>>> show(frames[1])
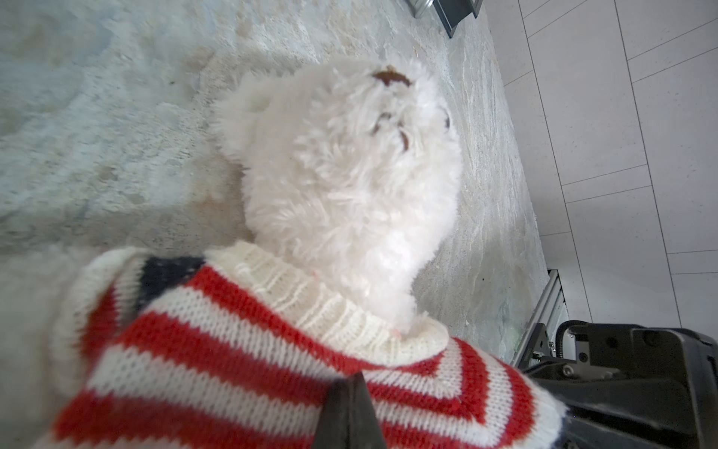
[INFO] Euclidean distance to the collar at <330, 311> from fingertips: 0.030 m
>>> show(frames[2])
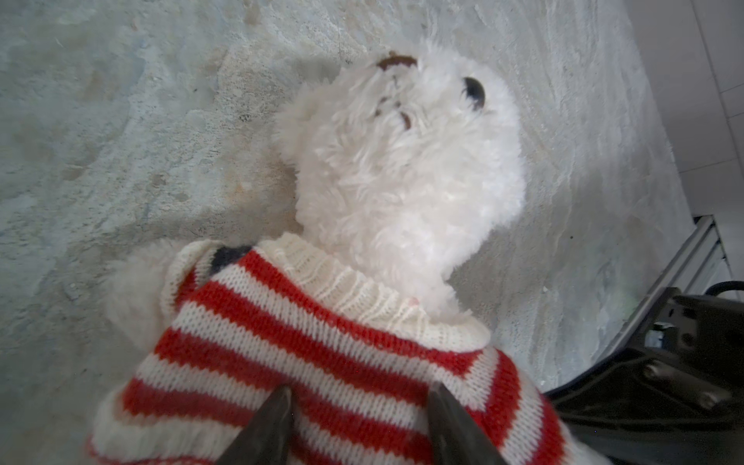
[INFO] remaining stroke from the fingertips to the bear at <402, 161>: 0.044 m
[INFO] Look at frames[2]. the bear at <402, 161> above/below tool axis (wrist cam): up by 0.070 m
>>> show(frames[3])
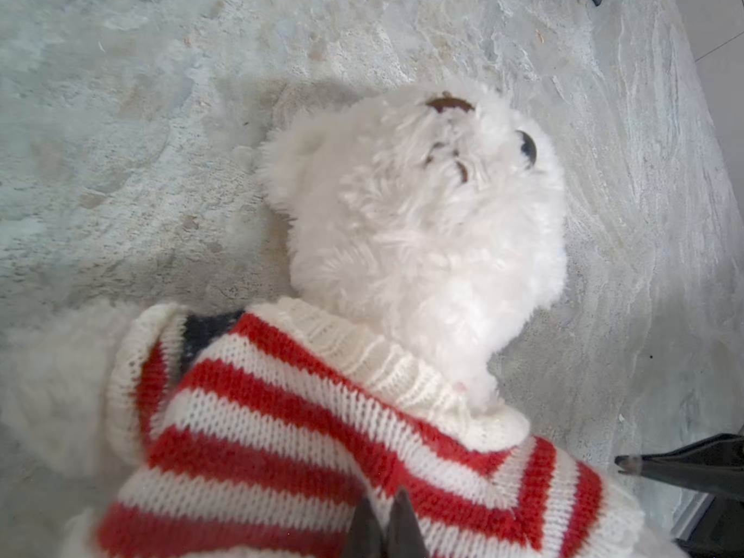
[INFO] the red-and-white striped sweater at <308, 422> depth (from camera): 0.098 m
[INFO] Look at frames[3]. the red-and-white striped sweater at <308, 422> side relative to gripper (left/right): left
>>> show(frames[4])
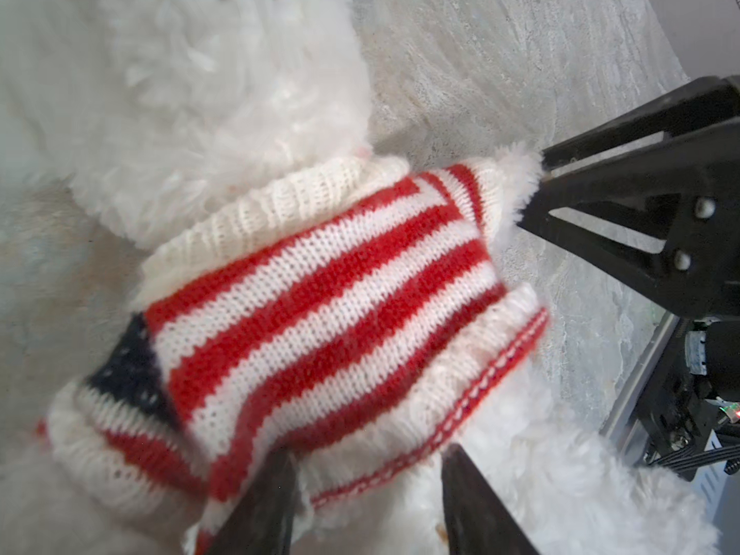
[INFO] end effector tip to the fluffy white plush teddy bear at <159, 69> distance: 0.105 m
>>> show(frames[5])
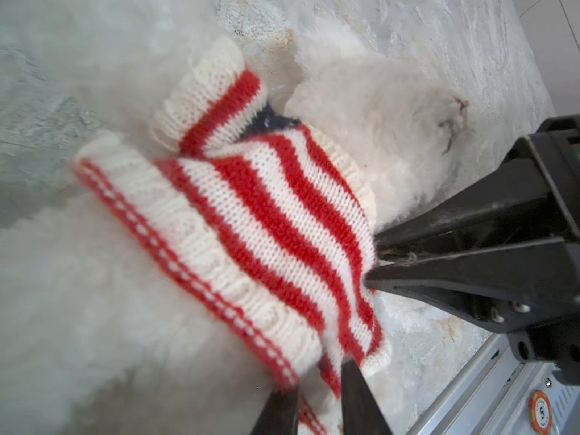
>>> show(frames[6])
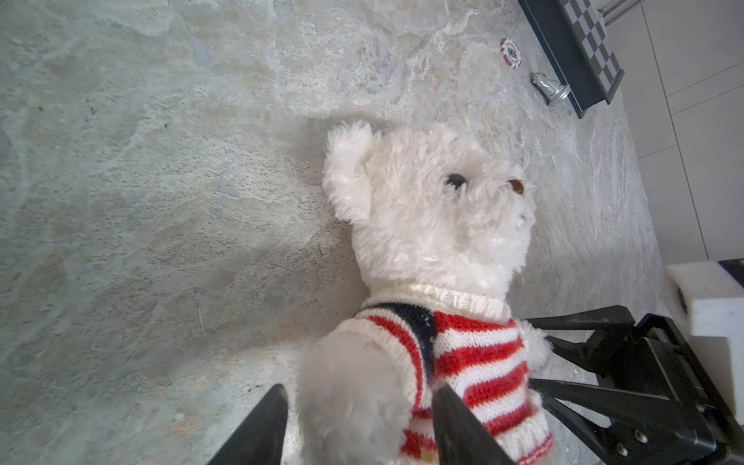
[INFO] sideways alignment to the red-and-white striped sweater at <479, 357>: right by 0.063 m
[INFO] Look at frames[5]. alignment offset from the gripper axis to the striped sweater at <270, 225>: left by 0.016 m, then up by 0.053 m
